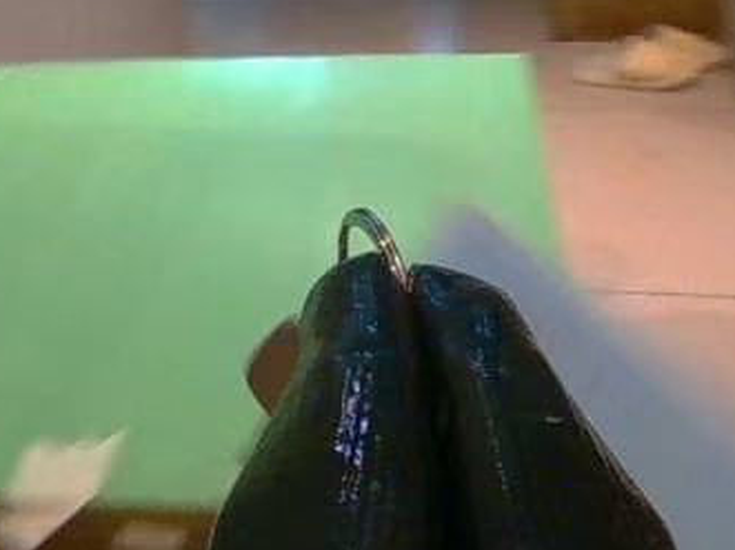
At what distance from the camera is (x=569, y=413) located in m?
0.073

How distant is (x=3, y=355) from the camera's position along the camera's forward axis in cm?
49.3

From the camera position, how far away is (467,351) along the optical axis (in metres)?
0.077

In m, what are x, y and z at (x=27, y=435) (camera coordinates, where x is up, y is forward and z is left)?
(-0.080, 0.448, 0.170)

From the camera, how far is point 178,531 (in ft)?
1.371

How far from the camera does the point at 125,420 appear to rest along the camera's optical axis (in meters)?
0.453

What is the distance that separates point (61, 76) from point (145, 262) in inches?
12.57

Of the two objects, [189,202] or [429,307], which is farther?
[189,202]

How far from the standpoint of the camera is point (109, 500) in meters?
0.417

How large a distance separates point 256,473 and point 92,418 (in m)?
0.411

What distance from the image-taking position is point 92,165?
0.650 m

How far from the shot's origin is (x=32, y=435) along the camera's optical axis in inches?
17.61

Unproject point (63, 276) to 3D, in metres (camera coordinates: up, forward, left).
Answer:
(-0.001, 0.544, 0.186)

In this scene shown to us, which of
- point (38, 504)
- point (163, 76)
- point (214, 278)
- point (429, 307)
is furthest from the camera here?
point (163, 76)

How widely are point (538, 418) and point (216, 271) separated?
48.2cm

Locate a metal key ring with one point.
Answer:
(369, 229)

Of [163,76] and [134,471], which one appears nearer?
[134,471]

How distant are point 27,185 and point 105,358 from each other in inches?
8.17
